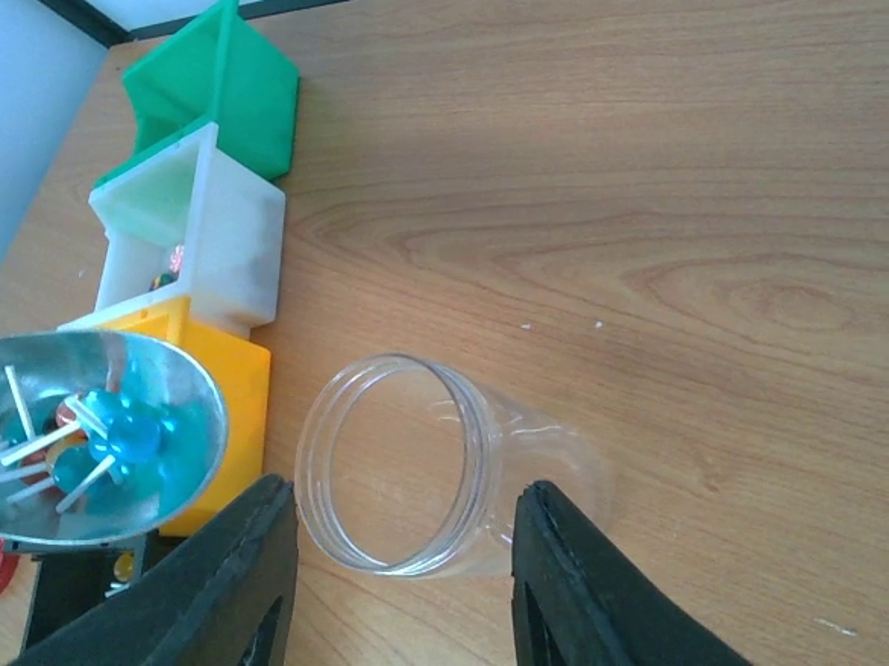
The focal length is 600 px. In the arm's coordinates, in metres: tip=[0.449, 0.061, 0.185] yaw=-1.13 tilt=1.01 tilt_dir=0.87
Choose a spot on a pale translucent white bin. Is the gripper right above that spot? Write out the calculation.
Pale translucent white bin: pixel (146, 207)
Spot straight below the gripper: (663, 550)
Offset right in the picture ≈ -0.314 m
Offset up in the picture ≈ 0.236 m
Picture right, in the arm's axes = (cos(yaw), sin(yaw)) = (cos(-1.13), sin(-1.13)) = (0.427, -0.904)
Picture up, in the arm's axes = (-sin(yaw), cos(yaw)) = (0.904, 0.427)
Move = offset right * picture right + offset up * picture up = -0.314 * (0.427, -0.904) + 0.236 * (0.904, 0.427) = (0.079, 0.385) m
Goal = tip + move = (0.449, 0.061) + (0.079, 0.385) = (0.528, 0.446) m
Length of the move = sqrt(0.079^2 + 0.385^2) = 0.393 m
Lined up (within 0.02 m)? 0.393 >= 0.02, so no
